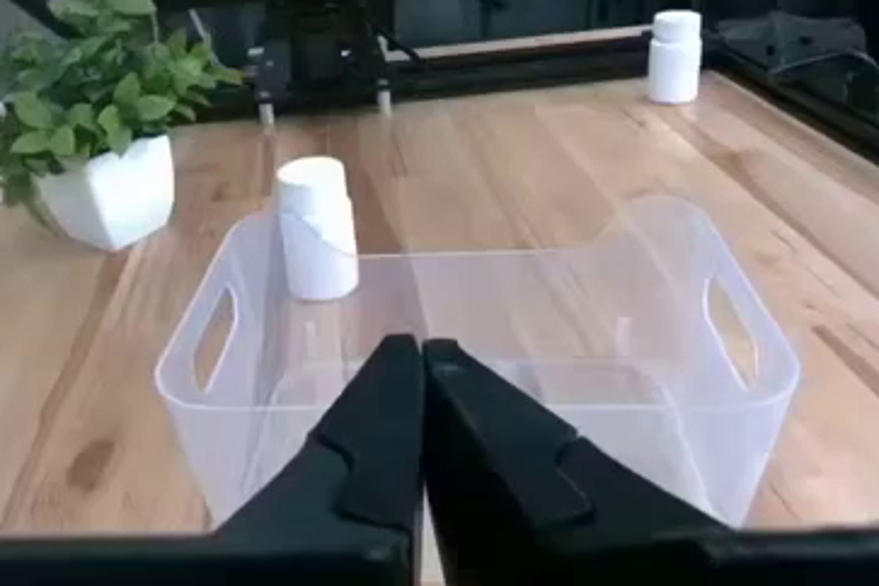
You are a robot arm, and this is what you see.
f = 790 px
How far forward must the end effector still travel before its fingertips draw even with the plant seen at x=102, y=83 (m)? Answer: 0.36 metres
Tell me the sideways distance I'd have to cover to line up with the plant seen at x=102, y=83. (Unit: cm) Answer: 16 centimetres to the left
